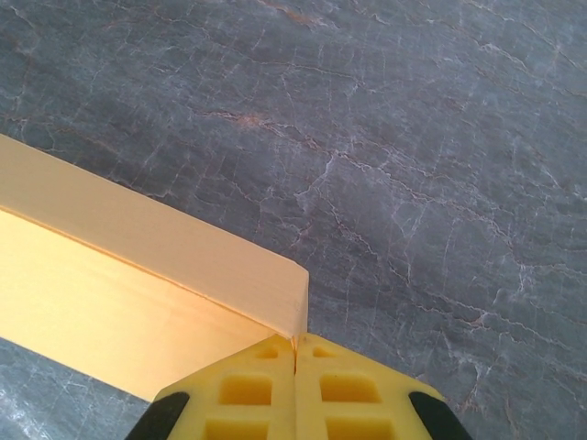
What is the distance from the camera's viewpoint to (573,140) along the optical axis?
10.75 inches

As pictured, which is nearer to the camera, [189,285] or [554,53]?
[189,285]

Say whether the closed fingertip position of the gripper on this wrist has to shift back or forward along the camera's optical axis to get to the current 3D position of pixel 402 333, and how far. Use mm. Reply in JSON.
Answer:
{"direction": "forward", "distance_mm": 121}

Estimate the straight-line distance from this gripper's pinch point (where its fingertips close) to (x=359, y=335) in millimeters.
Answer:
128

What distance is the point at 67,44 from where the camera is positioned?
245 mm

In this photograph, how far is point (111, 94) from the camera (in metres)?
0.238

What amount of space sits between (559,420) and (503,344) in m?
0.050

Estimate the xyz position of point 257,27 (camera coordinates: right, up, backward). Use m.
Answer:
(-0.030, 0.143, -0.269)

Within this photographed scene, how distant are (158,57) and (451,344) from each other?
27.2 centimetres

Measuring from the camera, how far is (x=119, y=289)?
0.094 m

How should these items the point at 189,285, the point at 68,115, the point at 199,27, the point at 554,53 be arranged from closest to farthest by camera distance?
the point at 189,285 → the point at 68,115 → the point at 199,27 → the point at 554,53

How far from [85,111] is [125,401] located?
0.178 metres

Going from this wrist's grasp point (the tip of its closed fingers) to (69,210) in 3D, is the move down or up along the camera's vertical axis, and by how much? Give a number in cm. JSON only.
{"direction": "up", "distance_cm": 3.7}

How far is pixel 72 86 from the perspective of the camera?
23.6 centimetres

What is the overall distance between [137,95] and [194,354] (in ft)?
0.662

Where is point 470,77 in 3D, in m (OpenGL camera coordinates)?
(0.136, 0.110, -0.279)

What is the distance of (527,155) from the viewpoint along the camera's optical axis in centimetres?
26.4

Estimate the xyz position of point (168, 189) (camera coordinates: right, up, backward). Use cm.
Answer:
(-8.0, 1.7, -22.3)

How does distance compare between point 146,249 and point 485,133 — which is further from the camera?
point 485,133

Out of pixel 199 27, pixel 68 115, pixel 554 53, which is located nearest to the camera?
pixel 68 115

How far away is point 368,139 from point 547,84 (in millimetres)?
165

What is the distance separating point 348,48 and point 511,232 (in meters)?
0.179

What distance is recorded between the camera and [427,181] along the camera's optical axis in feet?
0.810

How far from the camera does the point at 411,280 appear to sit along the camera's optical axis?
0.225 m

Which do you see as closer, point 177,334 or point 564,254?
point 177,334

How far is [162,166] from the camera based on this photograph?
0.746 feet

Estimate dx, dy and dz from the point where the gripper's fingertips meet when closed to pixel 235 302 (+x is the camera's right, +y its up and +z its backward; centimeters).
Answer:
(-1.6, 1.3, 0.0)
